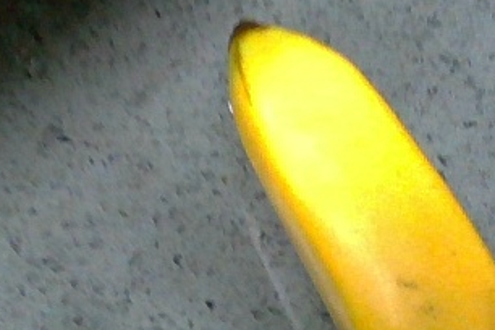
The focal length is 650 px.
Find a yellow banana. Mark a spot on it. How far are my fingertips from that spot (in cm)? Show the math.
Where the fingertips would meet: pixel (234, 319), depth ≈ 10.0 cm
Yellow banana: pixel (421, 303), depth ≈ 12.4 cm
Ahead = object depth - fingertip depth = 12.4 - 10.0 = 2.4 cm
Right of the fingertips ≈ 3.8 cm
Down from the fingertips ≈ 0.2 cm
Straight-line distance = √(ahead² + right² + down²) = √(2.4² + 3.8² + 0.2²) = 4.5 cm
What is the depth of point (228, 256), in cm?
16.1
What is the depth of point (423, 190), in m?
0.13
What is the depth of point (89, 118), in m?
0.17
